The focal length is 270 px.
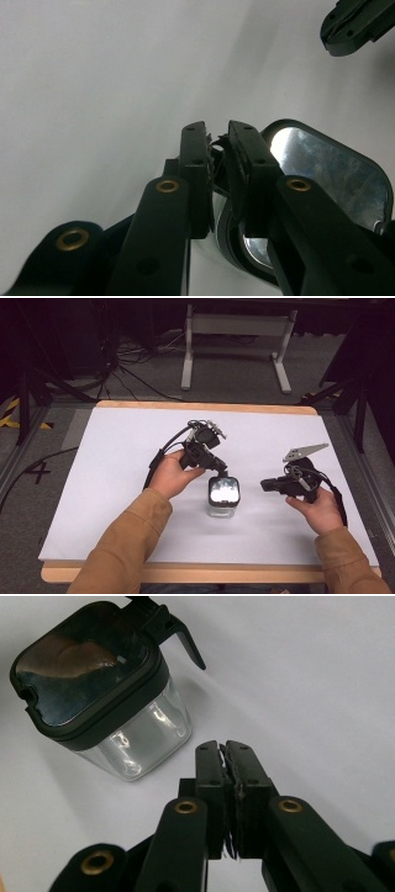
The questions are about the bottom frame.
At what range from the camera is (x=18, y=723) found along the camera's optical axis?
9.88 inches

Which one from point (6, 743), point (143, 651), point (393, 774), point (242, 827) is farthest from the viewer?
point (6, 743)

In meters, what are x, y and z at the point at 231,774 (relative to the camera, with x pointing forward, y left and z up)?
(0.081, -0.010, -0.009)

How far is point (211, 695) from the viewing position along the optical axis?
22.1 centimetres

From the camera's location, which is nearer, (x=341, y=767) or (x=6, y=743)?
(x=341, y=767)

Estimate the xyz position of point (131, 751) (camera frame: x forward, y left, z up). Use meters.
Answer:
(0.173, 0.042, -0.005)

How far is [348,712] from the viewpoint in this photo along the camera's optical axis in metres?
0.19

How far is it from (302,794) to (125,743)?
0.12 meters

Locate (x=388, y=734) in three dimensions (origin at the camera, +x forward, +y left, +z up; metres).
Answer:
(0.180, -0.129, 0.006)

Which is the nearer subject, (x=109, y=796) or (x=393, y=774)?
(x=393, y=774)

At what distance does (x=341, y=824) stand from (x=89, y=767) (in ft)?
0.61

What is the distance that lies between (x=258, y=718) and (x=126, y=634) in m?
0.11

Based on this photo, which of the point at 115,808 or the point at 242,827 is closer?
the point at 242,827

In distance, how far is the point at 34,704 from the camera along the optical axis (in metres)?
0.13

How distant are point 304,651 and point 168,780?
15.3 cm

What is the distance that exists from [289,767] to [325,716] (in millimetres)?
48

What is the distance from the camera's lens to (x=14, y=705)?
262 millimetres

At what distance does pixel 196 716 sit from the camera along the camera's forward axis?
8.52 inches

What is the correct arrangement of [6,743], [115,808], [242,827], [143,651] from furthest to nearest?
[6,743] → [115,808] → [143,651] → [242,827]

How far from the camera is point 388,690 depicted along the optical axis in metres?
0.19

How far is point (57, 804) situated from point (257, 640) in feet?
0.70

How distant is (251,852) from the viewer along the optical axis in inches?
2.88

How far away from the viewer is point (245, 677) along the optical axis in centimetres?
22.1
